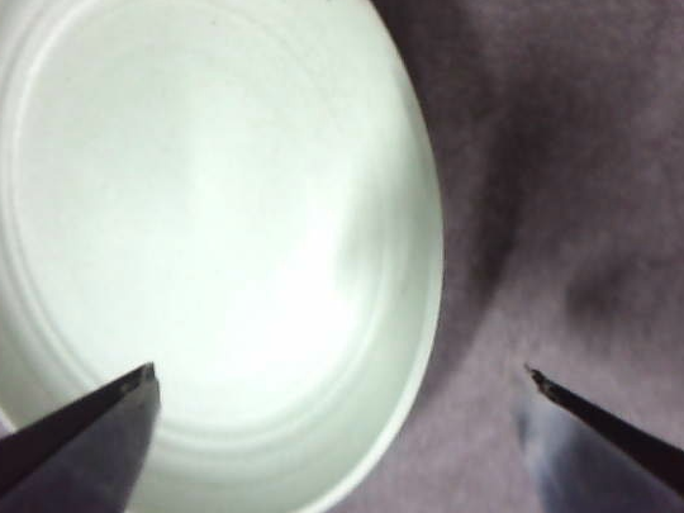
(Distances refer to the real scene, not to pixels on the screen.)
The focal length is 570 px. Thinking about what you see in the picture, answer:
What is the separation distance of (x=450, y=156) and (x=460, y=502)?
0.103 m

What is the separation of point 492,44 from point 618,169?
43mm

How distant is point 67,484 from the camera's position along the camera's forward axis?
9.2 cm

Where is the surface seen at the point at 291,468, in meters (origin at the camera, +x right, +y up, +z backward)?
(-0.016, -0.068, -0.181)

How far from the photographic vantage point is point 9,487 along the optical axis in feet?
0.256

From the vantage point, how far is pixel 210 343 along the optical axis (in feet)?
0.647

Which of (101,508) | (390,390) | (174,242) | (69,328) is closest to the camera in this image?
(101,508)

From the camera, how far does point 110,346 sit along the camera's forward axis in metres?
0.216

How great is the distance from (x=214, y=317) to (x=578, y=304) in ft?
0.375

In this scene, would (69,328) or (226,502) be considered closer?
(226,502)

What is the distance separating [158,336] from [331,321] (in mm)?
70

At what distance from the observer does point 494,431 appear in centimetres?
16.4

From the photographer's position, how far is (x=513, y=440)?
0.162 metres

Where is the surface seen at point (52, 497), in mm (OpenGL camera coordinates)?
(-45, -37, -88)

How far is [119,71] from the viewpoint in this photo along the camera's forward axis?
0.189 meters

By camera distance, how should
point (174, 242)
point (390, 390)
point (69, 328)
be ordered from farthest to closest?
point (69, 328) → point (174, 242) → point (390, 390)

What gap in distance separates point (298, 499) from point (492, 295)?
85 millimetres

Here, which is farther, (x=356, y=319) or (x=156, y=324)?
(x=156, y=324)

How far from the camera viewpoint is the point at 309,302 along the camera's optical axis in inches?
7.03

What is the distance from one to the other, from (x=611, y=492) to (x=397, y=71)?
10.7 centimetres

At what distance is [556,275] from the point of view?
5.84 inches

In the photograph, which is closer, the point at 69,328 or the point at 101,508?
the point at 101,508

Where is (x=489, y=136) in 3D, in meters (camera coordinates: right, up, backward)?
(0.038, 0.031, -0.148)
